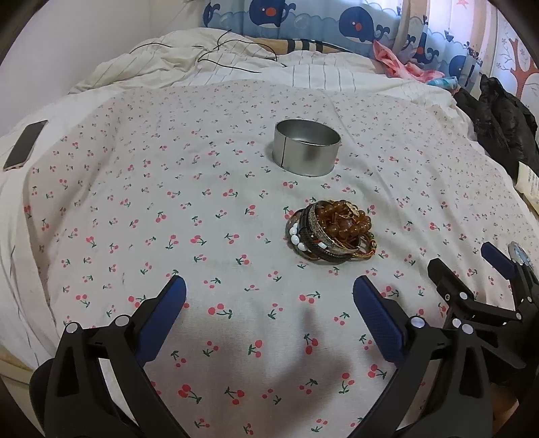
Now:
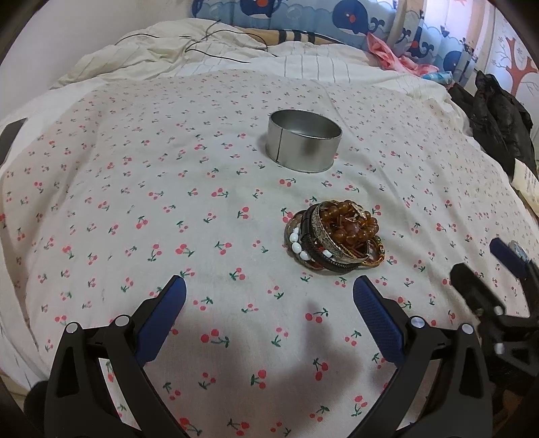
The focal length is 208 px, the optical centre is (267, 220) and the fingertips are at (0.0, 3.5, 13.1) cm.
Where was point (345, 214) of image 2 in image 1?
[340, 212]
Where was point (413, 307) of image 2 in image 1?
[401, 296]
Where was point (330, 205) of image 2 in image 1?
[326, 204]
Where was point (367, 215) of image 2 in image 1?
[360, 214]
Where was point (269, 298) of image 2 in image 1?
[269, 281]
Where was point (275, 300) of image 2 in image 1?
[273, 282]
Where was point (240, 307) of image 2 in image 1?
[243, 286]
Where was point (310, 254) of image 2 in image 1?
[307, 245]
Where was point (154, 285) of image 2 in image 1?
[170, 269]
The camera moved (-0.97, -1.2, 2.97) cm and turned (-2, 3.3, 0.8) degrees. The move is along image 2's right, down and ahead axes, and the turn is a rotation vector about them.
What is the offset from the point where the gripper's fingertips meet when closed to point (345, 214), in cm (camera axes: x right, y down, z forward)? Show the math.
Same point in image 1: (340, 212)
Lens distortion: too large to triangulate
Depth ≈ 19.5 cm
Right of the camera ≈ 7.7 cm
Down from the camera ≈ -0.5 cm
Offset = (right, down, depth) − fingertips = (7.7, -0.5, 19.5) − (0.0, 3.5, 13.1) = (7.7, -4.0, 6.4) cm
Between the fingers? no
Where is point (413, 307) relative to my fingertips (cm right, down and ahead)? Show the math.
Same point in image 1: (401, 296)
Lens distortion: too large to triangulate
Depth ≈ 14.2 cm
Right of the camera ≈ 13.2 cm
Down from the camera ≈ 7.9 cm
Offset = (right, down, depth) − fingertips = (13.2, 7.9, 14.2) − (0.0, 3.5, 13.1) = (13.2, 4.4, 1.1) cm
Between the fingers? no
